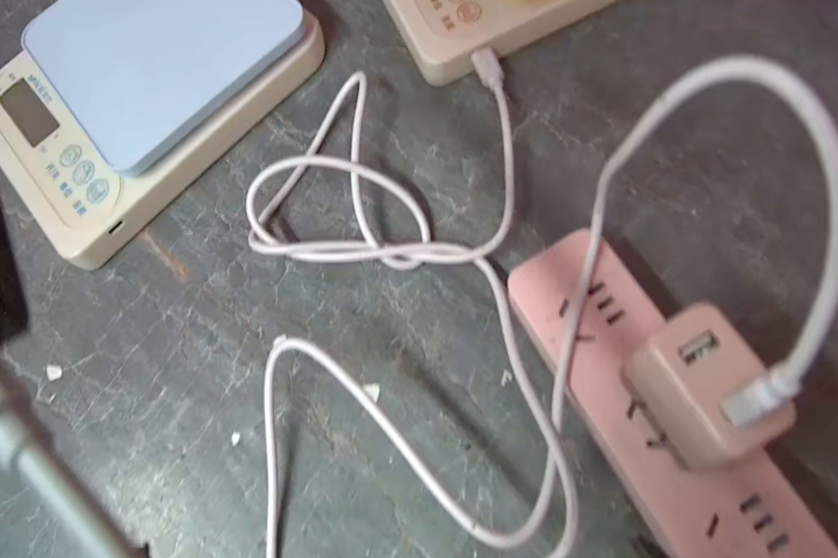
1. Could you tell me how far apart the pink power strip located at 730,520 and the white charging plug located at 688,371 really are? Round it.
6 centimeters
2. Measure the width of the white charging plug located at 688,371 from the image. Round it.
4 centimeters
3. what is distance of the pink power strip to the camera
1: 36 centimeters
2: 20 centimeters
2
